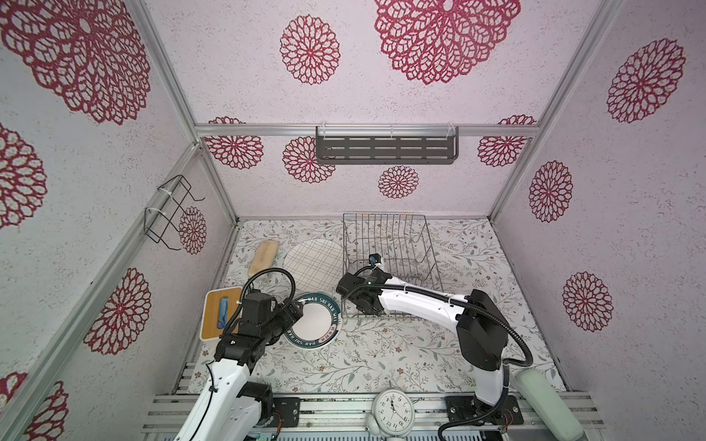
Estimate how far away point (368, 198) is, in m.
1.216
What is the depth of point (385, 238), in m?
1.142
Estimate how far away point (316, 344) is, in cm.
85.4
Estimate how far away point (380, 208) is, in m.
1.250
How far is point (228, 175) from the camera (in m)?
1.097
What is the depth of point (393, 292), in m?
0.585
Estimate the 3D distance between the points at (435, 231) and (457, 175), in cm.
24.5
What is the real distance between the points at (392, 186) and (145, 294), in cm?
93.0
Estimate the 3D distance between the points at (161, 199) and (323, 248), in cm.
56.8
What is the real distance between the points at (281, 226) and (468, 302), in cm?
89.8
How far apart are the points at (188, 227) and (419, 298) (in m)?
0.822
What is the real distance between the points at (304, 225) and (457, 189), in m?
0.680
